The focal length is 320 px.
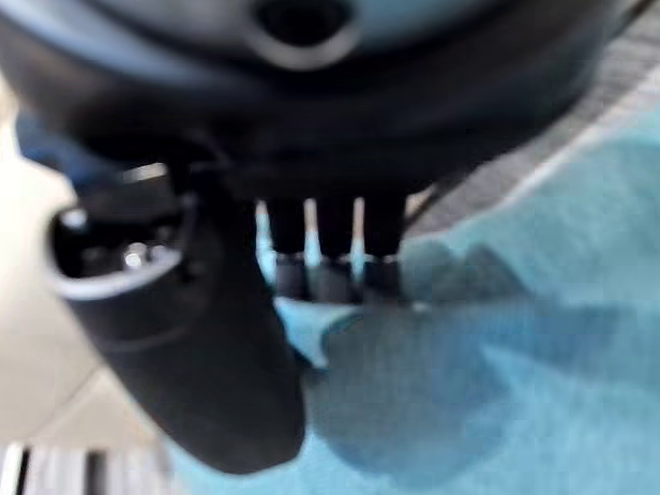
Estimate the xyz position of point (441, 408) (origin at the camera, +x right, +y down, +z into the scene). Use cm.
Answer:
(4.6, 6.6, 13.0)

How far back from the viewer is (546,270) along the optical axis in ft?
0.46

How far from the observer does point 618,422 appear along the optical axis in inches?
4.45

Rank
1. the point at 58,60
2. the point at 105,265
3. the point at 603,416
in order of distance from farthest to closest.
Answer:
1. the point at 603,416
2. the point at 105,265
3. the point at 58,60

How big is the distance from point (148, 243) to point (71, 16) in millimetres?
39

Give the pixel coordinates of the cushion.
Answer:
(543, 346)

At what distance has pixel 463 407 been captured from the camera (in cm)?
12.8

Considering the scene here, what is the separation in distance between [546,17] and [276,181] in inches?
1.86

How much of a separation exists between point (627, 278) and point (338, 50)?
0.15 m

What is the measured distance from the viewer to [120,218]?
0.07 meters

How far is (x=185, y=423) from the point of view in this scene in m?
0.08

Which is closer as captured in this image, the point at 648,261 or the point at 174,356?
the point at 174,356

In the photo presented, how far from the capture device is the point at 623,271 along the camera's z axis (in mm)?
132

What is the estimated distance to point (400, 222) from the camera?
0.444ft

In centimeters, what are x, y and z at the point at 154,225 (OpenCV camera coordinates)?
(-3.6, -0.4, 6.7)

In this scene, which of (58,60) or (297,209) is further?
(297,209)

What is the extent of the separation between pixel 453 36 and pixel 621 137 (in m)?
0.17

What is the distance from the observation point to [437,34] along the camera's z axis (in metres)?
0.04
